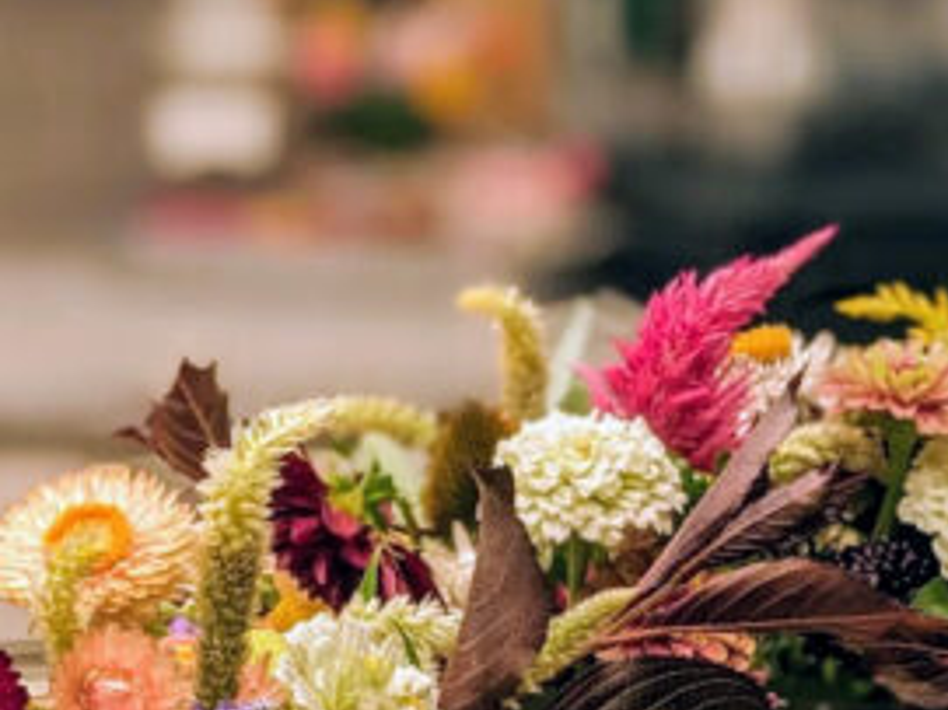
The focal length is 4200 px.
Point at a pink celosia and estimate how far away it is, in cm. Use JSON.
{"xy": [697, 351], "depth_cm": 146.8}
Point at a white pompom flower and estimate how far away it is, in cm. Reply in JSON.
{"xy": [376, 694], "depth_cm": 122.7}
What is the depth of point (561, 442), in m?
1.44
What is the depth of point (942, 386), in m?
1.48
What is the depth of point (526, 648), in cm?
130.8
